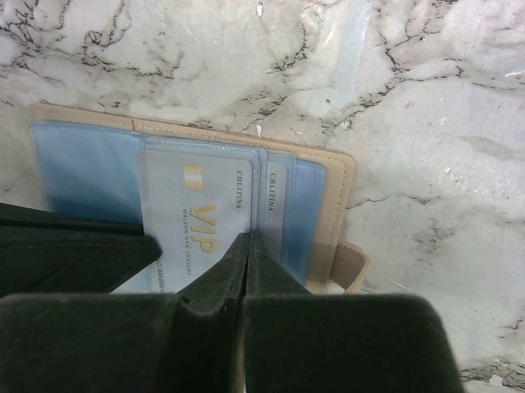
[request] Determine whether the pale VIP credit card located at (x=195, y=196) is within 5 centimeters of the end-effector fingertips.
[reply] yes
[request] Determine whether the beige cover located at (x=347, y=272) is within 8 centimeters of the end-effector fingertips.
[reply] yes
